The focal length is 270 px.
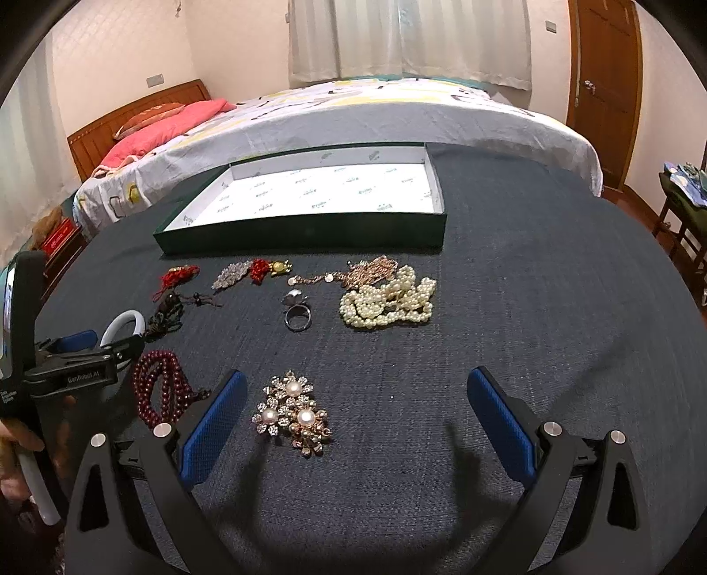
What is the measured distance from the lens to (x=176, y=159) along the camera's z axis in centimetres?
59.3

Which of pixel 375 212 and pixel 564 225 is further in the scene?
pixel 564 225

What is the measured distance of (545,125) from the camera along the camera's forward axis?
382 millimetres

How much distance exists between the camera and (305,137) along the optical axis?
517 mm

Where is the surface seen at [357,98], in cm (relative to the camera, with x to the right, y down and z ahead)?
(0.1, -51.2, 56.6)

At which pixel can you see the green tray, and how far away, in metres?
(301,230), 0.232 metres

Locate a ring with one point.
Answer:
(297, 315)

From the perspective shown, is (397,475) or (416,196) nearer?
(397,475)

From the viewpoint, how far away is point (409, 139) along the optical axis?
478mm

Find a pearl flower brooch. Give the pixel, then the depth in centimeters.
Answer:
[292,414], 13.2 centimeters

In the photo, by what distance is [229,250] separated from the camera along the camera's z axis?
26.0cm

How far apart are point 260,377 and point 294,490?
7.6 cm

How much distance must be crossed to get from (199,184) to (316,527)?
622 millimetres

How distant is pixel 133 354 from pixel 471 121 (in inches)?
25.02

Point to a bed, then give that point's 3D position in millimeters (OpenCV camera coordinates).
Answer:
(354, 115), at (-6, -376, 475)

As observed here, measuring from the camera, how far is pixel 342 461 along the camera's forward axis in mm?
123

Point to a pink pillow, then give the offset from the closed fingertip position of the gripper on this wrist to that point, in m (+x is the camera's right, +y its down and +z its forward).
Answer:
(164,128), offset (-0.973, -0.878, 0.774)

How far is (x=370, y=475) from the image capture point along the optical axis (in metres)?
0.12

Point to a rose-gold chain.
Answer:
(367,274)

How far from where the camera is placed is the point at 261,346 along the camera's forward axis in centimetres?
17.9

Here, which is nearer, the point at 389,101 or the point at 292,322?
the point at 292,322

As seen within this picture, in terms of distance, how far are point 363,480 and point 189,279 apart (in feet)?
0.79

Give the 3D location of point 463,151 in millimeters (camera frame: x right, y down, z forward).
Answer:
(201, -272, 431)
